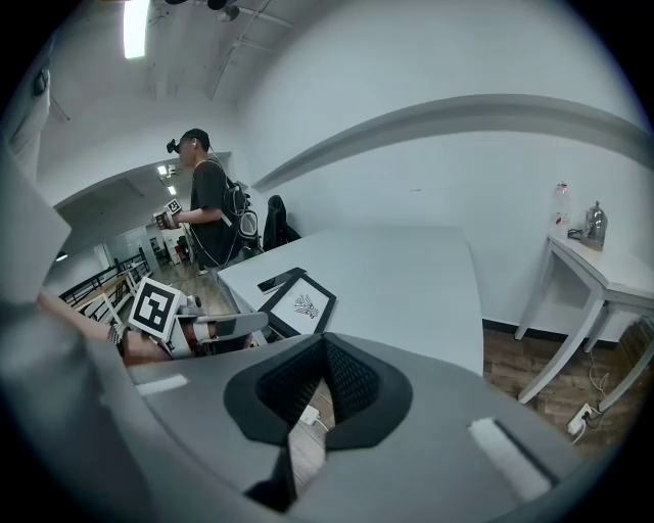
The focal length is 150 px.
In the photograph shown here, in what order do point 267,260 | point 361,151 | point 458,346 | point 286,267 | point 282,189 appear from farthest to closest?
1. point 282,189
2. point 361,151
3. point 267,260
4. point 286,267
5. point 458,346

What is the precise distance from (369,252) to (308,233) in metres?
1.197

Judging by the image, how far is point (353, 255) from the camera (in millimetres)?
604

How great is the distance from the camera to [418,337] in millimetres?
222

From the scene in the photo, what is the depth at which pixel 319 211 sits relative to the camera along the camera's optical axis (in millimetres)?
1466

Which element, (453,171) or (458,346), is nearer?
(458,346)

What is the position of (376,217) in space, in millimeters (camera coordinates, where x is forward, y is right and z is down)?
(1097, 364, -336)

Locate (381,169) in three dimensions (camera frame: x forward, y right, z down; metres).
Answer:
(0.921, 0.364, -0.630)

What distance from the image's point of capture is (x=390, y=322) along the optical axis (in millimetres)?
267

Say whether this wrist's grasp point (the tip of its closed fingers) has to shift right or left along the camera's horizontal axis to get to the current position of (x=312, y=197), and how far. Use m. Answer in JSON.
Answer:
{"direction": "left", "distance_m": 0.146}

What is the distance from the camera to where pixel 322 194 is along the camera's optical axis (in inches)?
53.13

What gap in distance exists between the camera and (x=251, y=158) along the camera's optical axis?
5.641ft

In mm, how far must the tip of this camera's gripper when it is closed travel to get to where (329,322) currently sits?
207

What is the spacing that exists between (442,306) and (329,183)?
1270 mm

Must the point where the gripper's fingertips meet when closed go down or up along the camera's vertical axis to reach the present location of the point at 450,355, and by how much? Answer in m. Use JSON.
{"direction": "down", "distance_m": 0.086}

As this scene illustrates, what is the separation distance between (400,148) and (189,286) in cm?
371.1

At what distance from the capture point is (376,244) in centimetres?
68.6

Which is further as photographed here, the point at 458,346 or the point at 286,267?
the point at 286,267

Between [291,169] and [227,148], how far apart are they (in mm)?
1222

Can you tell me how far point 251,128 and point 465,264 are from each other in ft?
8.049

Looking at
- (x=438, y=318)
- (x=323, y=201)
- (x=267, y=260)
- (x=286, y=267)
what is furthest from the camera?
(x=323, y=201)

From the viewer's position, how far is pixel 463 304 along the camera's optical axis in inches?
9.84

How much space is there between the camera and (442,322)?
0.763 ft

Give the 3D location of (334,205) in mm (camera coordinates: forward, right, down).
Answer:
(1314, 61, -497)

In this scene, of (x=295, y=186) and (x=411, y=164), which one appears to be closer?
(x=411, y=164)

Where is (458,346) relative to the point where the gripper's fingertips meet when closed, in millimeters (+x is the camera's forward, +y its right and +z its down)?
(73, 210, 79)

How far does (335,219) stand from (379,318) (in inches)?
46.77
